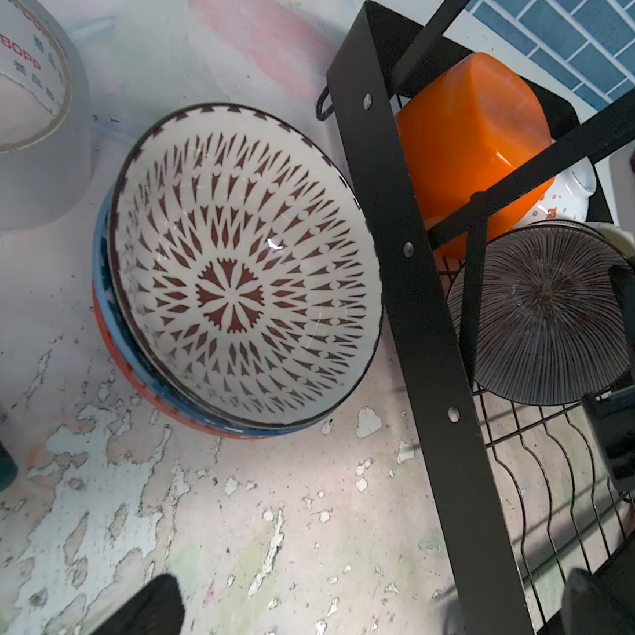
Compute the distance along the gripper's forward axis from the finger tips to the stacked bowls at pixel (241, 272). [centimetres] approximately 12.7 centimetres
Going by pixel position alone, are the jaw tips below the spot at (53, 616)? no
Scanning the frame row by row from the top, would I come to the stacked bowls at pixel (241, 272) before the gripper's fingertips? yes
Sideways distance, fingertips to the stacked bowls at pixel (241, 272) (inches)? left 2.3 inches
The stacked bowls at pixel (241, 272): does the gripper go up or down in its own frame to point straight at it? up
